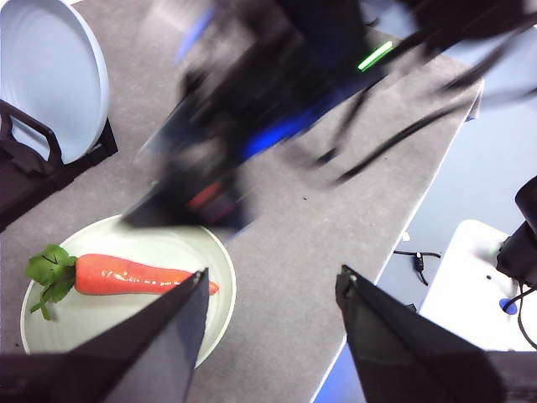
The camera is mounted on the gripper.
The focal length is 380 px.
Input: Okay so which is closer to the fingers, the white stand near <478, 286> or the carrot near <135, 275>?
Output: The carrot.
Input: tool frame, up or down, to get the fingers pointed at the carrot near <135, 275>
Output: Down.
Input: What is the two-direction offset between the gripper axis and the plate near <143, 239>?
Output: Left: 5.9 inches / down: 4.8 inches.
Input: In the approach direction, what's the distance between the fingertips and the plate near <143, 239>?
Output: ~11.3 inches.
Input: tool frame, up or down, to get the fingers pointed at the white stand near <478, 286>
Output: Down.
